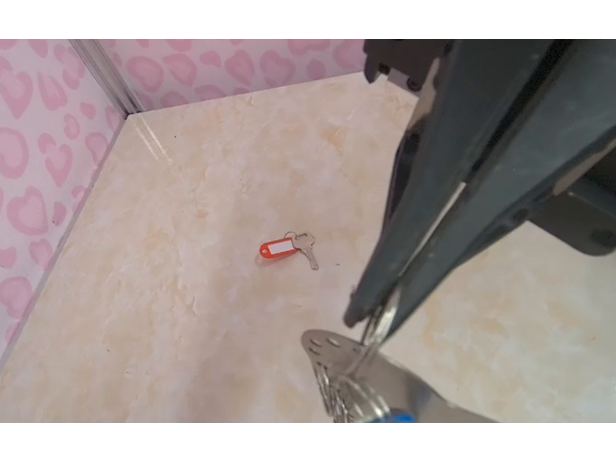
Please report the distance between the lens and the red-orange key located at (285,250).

50.9 cm.

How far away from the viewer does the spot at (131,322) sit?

51.5 cm.

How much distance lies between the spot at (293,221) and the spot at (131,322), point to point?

23.8 cm.

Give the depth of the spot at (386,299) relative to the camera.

10.2 cm.

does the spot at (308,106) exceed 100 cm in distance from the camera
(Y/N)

N.

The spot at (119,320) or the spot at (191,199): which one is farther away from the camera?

The spot at (191,199).

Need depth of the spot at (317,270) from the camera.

49.4 cm.

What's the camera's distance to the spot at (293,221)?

54.3 cm.

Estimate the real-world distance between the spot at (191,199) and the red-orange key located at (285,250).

18.9 cm.

